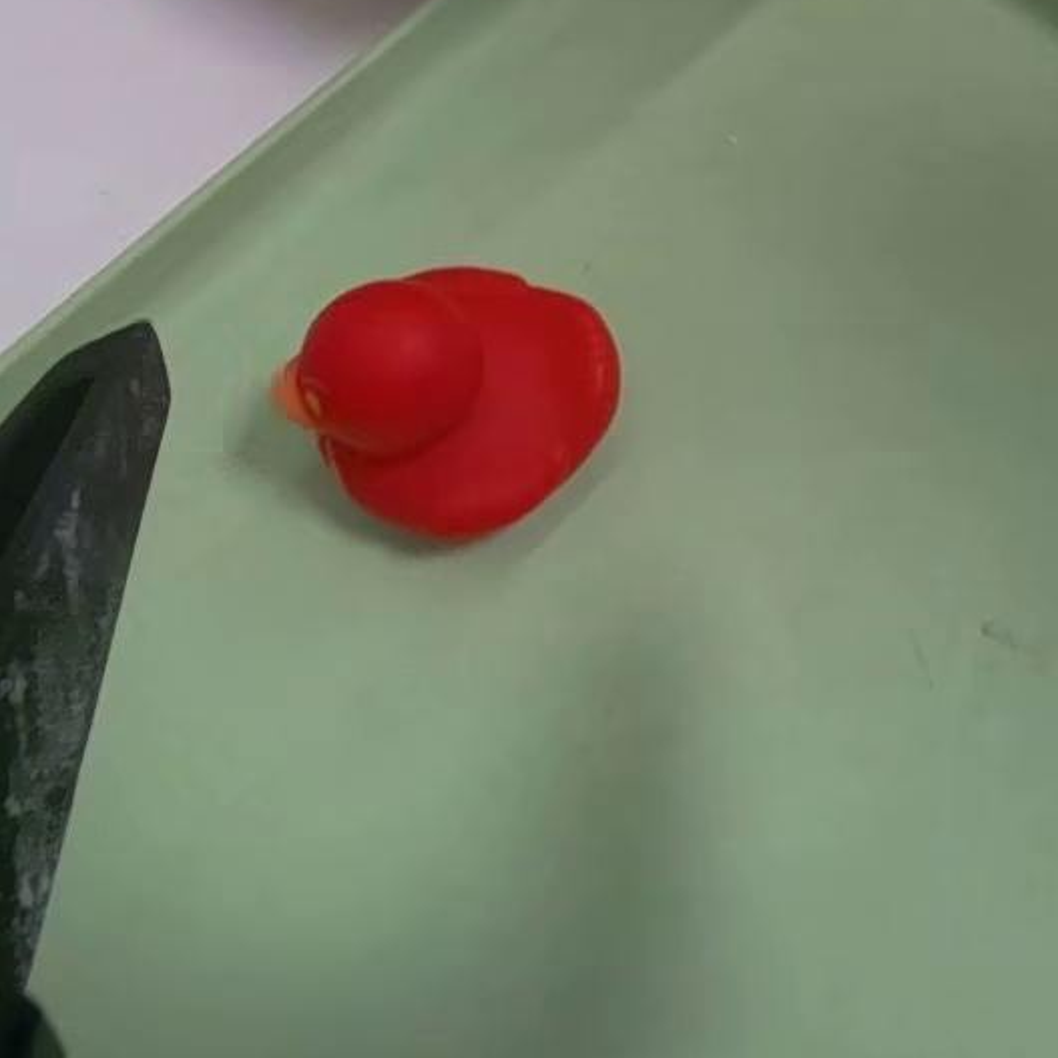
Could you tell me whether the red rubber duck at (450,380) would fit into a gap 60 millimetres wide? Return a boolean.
true
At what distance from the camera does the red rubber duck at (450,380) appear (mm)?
approx. 194 millimetres
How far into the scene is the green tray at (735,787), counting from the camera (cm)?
approx. 20.3 centimetres
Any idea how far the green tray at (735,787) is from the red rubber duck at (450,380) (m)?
approx. 0.078 metres
